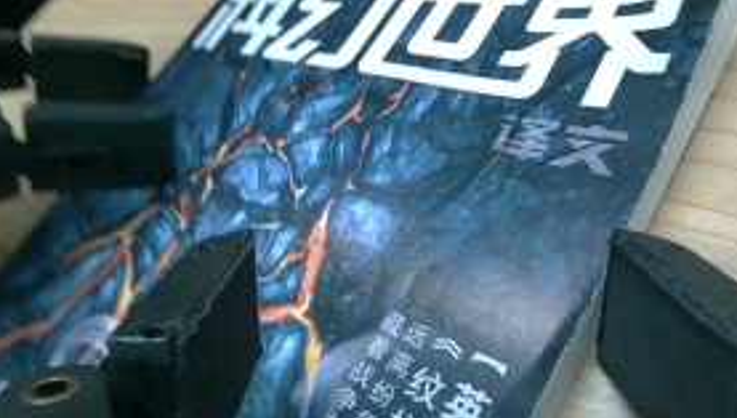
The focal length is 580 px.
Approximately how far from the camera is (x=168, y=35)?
254 millimetres

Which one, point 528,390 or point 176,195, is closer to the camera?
point 528,390

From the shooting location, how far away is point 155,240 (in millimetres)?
168

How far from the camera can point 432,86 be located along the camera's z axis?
0.148m

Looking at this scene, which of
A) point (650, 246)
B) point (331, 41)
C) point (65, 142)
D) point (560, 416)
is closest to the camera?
point (650, 246)

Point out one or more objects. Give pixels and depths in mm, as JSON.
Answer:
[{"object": "cover", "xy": [419, 153], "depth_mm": 138}]

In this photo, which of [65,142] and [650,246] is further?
[65,142]

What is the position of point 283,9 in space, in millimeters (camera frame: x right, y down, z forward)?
(-29, -69, 204)

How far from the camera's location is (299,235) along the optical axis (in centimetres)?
14.3

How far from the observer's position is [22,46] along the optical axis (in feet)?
0.663

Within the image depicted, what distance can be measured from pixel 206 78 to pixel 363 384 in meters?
0.134

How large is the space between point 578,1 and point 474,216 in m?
0.060

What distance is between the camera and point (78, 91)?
0.708 ft

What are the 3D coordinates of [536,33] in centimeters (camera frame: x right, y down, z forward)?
(4.0, -4.2, 14.0)

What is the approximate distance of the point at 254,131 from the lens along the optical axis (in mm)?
174

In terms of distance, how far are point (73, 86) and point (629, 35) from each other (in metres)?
0.187

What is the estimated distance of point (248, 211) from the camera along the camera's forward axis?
15.6 centimetres

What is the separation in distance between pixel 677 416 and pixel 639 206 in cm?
4.5
